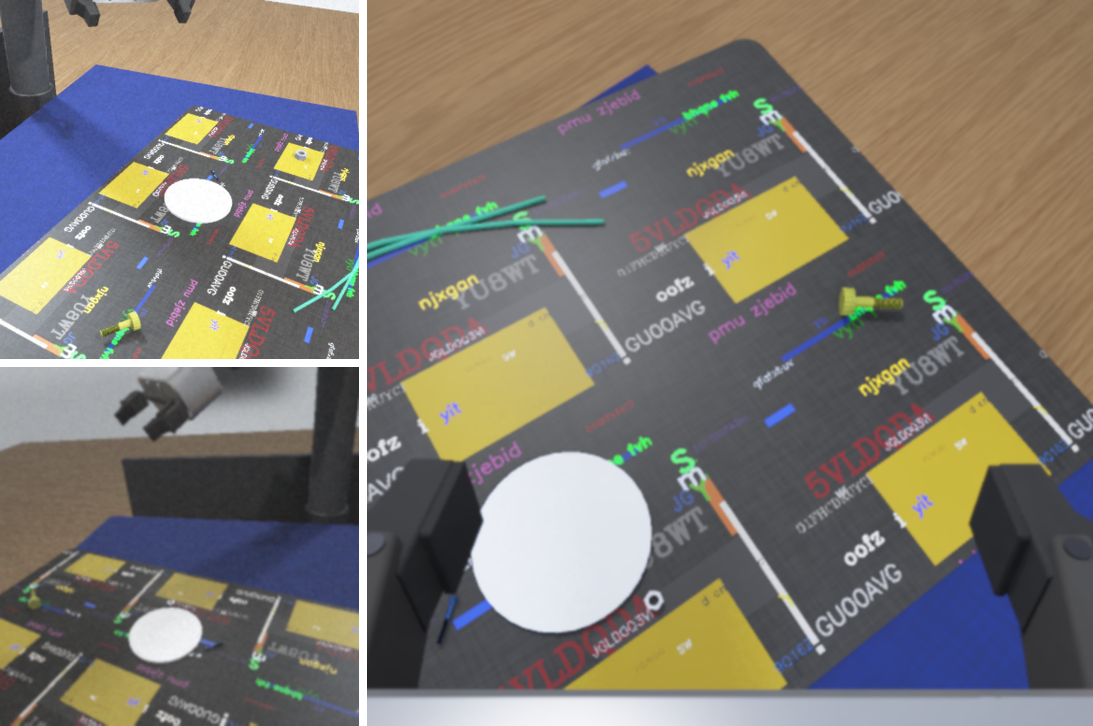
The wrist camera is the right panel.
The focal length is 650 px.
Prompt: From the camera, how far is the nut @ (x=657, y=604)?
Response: Around 0.378 m.

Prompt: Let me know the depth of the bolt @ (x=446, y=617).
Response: I'd estimate 0.371 m.

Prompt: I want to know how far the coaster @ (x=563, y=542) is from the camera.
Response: Looks like 0.390 m.

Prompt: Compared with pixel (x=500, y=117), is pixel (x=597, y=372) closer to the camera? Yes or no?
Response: Yes

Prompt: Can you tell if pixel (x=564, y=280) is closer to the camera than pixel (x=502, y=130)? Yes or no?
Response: Yes

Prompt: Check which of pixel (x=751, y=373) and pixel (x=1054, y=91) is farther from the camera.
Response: Pixel (x=1054, y=91) is the farther one.

